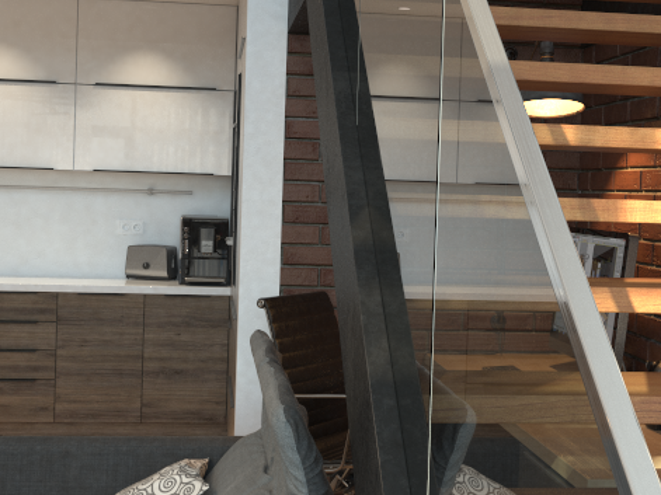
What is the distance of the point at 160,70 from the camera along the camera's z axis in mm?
6900

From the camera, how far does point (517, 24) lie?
3.41 meters

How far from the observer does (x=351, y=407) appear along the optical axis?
2.40 m

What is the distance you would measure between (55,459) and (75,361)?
10.3 ft

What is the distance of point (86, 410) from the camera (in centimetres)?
669

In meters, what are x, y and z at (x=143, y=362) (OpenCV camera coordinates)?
(-0.99, 0.61, 6.70)

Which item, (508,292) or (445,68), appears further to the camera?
(445,68)

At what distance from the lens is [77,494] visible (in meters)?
3.60

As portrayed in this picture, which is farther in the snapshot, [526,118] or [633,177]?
[633,177]

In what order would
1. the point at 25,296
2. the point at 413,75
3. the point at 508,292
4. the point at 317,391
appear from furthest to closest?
1. the point at 25,296
2. the point at 317,391
3. the point at 413,75
4. the point at 508,292

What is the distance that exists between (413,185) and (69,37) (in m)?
5.19

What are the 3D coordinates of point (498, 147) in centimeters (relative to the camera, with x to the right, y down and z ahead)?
(19, -11, 141)

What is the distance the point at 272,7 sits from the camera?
16.0 ft

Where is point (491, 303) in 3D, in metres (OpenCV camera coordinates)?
(0.19, 0.06, 1.42)

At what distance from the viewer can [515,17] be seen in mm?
3411

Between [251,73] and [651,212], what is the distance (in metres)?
2.48

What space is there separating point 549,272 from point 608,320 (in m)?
2.99

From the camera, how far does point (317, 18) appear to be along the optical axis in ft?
11.3

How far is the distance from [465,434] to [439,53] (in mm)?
568

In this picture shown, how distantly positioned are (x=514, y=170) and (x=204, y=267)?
18.3 feet

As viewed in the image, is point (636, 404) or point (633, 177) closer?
point (636, 404)

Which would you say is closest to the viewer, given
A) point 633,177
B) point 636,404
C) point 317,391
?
point 636,404

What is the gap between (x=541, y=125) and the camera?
115 inches
